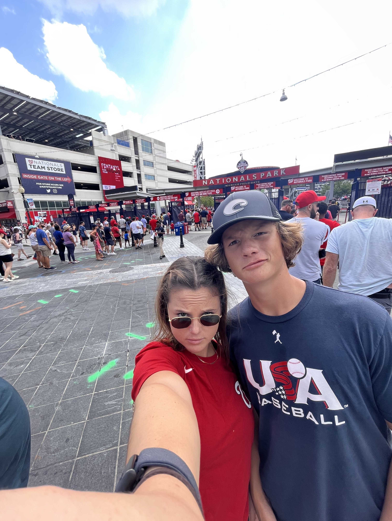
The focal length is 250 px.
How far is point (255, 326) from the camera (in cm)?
66.4
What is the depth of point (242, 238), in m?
0.68
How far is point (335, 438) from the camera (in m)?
0.58
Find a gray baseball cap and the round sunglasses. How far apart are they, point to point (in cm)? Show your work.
Gray baseball cap: at (242, 211), depth ~ 67.2 cm
Round sunglasses: at (188, 320), depth ~ 71.8 cm
Offset in the image plane ~ 33.7 cm
Depth offset = 71.8 - 67.2 = 4.6 cm
Distance = sqrt(offset in the image plane**2 + depth offset**2) = sqrt(33.7**2 + 4.6**2) = 34.0 cm
